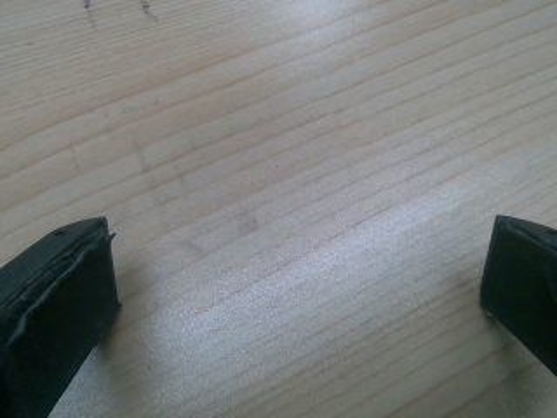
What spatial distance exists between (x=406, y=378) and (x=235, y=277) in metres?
0.049

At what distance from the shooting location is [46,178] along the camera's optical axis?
0.112 m

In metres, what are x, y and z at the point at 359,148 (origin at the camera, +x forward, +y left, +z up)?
(0.120, -0.025, 0.019)

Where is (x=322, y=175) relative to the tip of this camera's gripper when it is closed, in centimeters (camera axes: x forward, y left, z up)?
(0.2, -1.0, 1.8)

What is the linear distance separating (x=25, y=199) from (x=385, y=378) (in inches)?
4.41

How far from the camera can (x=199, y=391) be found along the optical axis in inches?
3.51

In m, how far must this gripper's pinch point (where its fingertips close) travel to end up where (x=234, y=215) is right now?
0.018

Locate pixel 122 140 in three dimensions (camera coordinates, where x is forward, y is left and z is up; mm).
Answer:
(119, 50, 22)

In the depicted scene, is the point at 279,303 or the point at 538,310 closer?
the point at 538,310

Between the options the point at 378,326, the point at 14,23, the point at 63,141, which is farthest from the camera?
the point at 14,23

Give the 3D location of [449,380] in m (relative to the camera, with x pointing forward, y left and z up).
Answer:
(0.093, -0.041, -0.041)

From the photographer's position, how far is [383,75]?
134mm

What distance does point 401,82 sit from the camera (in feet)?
0.436

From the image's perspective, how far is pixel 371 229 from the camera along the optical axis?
10.9 centimetres

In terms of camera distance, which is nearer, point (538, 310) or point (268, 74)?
point (538, 310)

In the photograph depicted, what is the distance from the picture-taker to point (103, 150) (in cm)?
11.7

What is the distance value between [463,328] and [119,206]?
100 millimetres

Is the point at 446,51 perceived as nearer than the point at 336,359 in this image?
No

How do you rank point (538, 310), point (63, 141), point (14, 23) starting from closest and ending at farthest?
point (538, 310) < point (63, 141) < point (14, 23)

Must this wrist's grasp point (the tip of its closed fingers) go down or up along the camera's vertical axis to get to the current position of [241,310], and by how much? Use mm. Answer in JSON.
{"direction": "down", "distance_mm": 19}

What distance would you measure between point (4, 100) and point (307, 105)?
10.4cm

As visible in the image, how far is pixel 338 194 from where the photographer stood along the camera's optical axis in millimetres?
113

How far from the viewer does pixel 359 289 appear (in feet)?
0.333

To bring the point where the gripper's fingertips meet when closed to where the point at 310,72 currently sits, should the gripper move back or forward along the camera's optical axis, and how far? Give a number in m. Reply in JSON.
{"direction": "forward", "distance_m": 0.020}

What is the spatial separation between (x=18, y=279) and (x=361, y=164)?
0.093 metres

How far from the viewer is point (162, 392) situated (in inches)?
3.49

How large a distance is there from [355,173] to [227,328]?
0.194 feet
